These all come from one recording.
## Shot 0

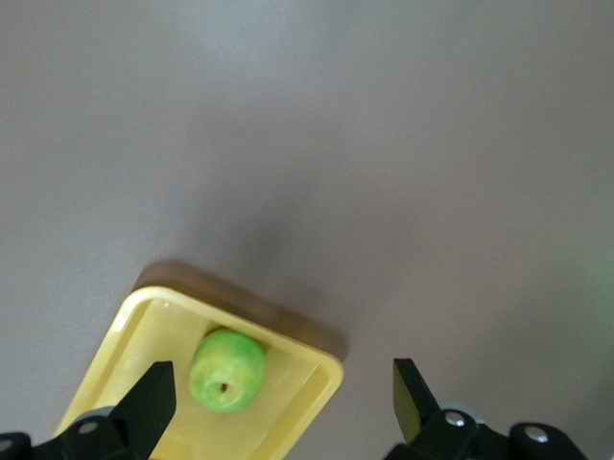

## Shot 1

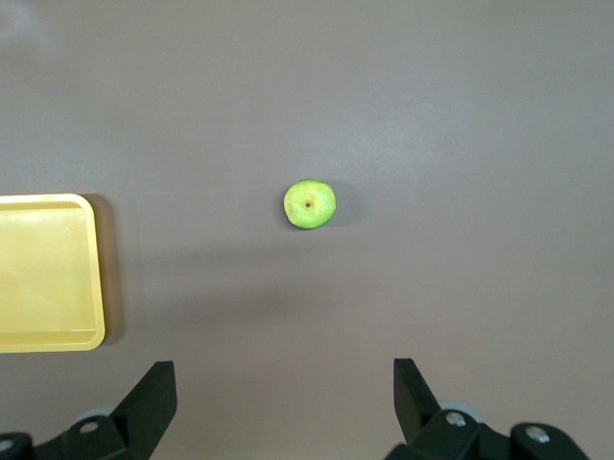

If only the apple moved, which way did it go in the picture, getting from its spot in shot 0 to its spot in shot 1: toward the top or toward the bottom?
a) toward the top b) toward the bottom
a
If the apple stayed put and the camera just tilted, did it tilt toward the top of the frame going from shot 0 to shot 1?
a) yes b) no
b
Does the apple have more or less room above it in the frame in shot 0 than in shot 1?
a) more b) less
a
